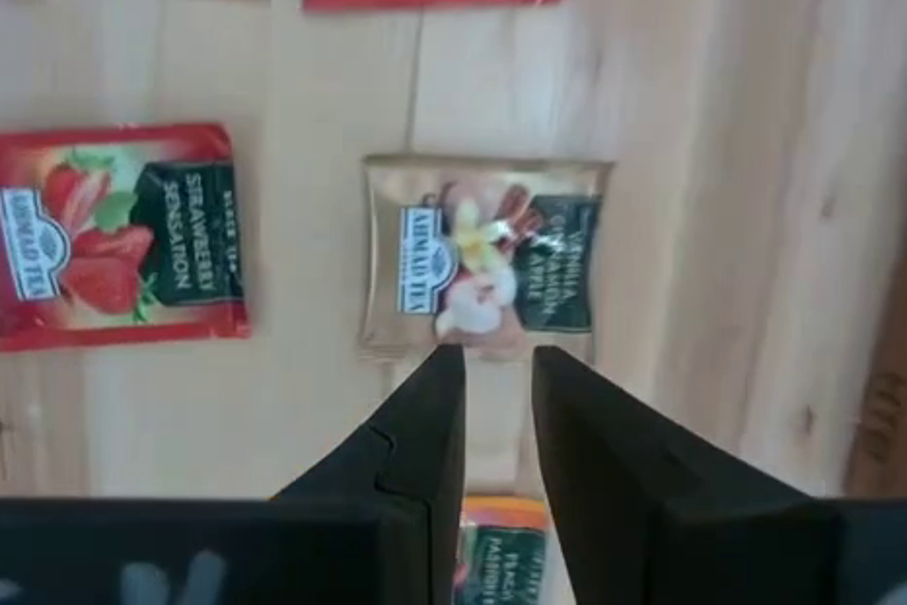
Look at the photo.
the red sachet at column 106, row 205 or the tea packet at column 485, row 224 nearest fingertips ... tea packet
